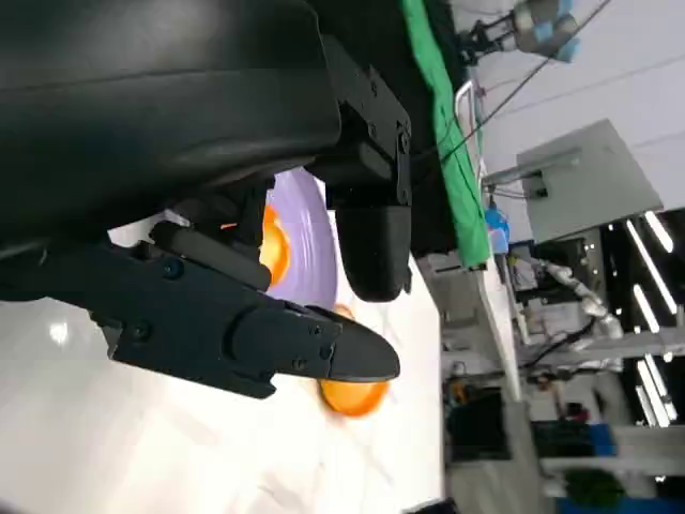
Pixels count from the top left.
What distance separates the plate located at 298,220 from the camera? Report lengths in m. Answer in a sentence.
Answer: The plate located at 298,220 appears at a camera distance of 0.39 m.
If I drew a straight line from the spot at 628,160 to the spot at 636,394, how long would it be? Report lengths in m. Answer in a sentence.
Answer: From the spot at 628,160 to the spot at 636,394 it is 4.29 m.
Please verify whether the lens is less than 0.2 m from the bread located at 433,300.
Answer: This photo doesn't show any bread.
Does the spot at 188,497 lie farther from the camera than the spot at 582,338?
Answer: No
